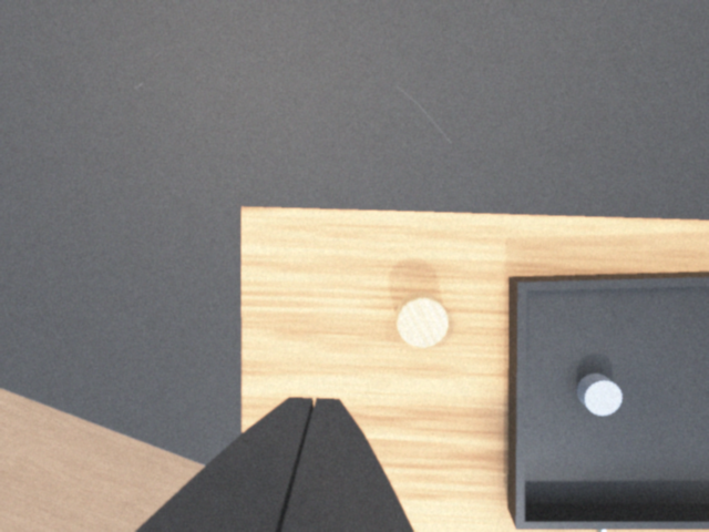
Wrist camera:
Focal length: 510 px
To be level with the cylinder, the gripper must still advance 222 mm.
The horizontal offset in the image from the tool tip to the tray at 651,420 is 209 mm to the right.
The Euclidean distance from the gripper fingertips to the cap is 291 mm.
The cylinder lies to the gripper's right.
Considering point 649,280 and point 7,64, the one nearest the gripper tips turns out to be point 649,280.
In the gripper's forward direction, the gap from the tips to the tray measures 236 mm.
